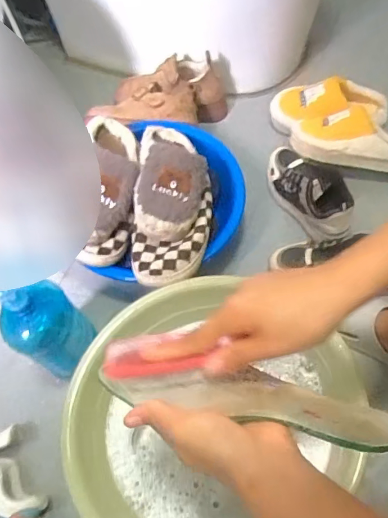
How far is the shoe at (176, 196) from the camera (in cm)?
73.6
